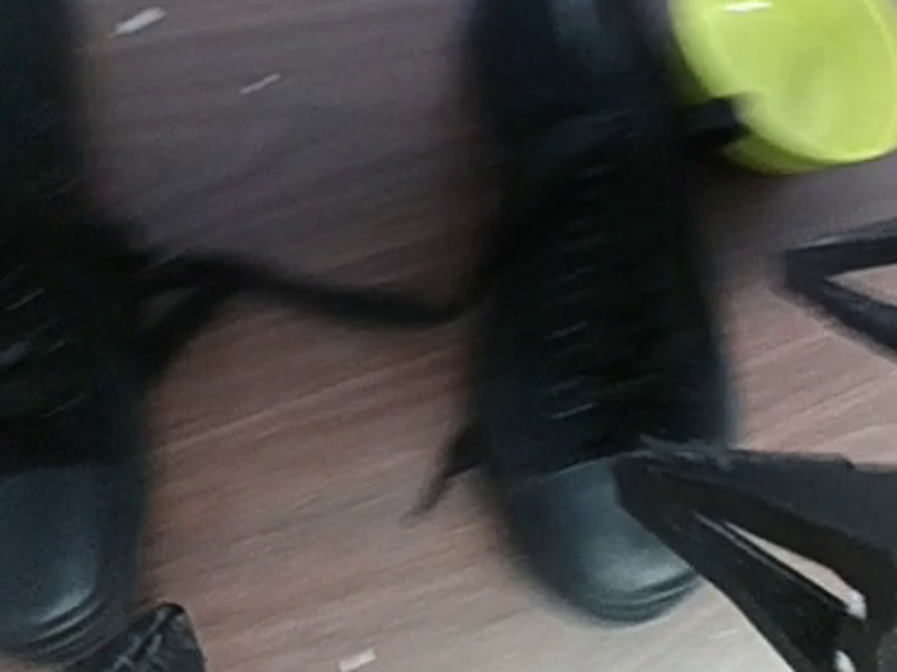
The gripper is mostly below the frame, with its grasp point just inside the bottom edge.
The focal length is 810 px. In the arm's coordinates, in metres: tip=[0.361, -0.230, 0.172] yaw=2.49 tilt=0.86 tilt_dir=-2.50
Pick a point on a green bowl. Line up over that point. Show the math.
Green bowl: at (794, 39)
Where the gripper would land: (386, 599)
Gap right in the image ≈ 0.163 m
Gap up in the image ≈ 0.233 m
Image right, in the arm's axes = (cos(yaw), sin(yaw)) = (cos(2.49), sin(2.49)) = (-0.795, 0.606)
Image up, in the arm's axes = (-sin(yaw), cos(yaw)) = (-0.606, -0.795)
Move = gap right * image right + gap up * image up = 0.163 * (-0.795, 0.606) + 0.233 * (-0.606, -0.795) = (-0.271, -0.086) m
Goal = tip + move = (0.361, -0.230) + (-0.271, -0.086) = (0.090, -0.316) m
Length of the move = sqrt((-0.271)^2 + (-0.086)^2) = 0.284 m
Lined up before moving (within 0.02 m)? 0.284 >= 0.02, so no
